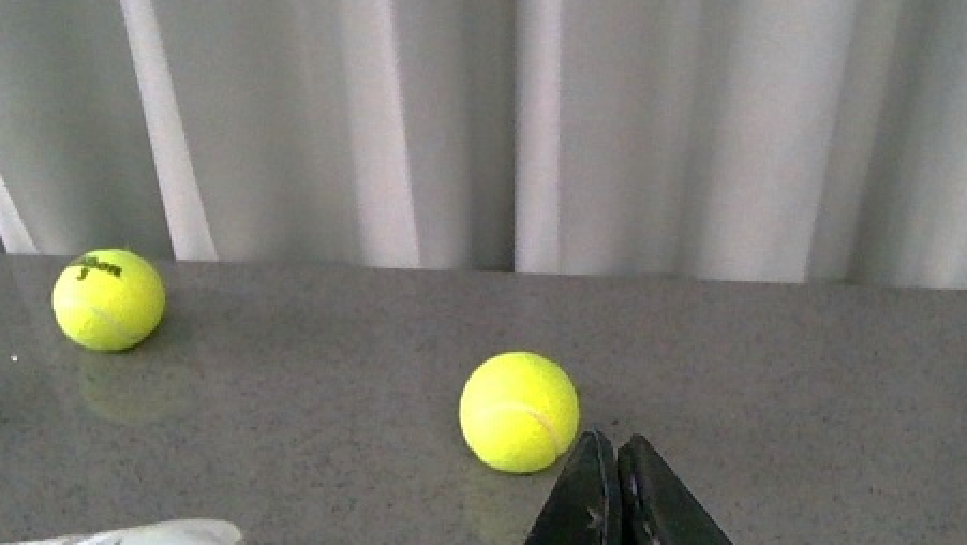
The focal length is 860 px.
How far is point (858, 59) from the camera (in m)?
0.61
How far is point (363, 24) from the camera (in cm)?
58.9
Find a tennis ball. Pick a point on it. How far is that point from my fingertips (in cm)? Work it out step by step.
Where the fingertips would meet: pixel (591, 457), depth ≈ 10.0 cm
Tennis ball: pixel (519, 406), depth ≈ 46.2 cm
Forward = object depth - fingertip depth = 46.2 - 10.0 = 36.2 cm
Right of the fingertips ≈ -1.0 cm
Down from the fingertips ≈ 5.4 cm
Total distance = √(forward² + right² + down²) = √(36.2² + (-1.0)² + 5.4²) = 36.6 cm
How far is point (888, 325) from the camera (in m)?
0.64
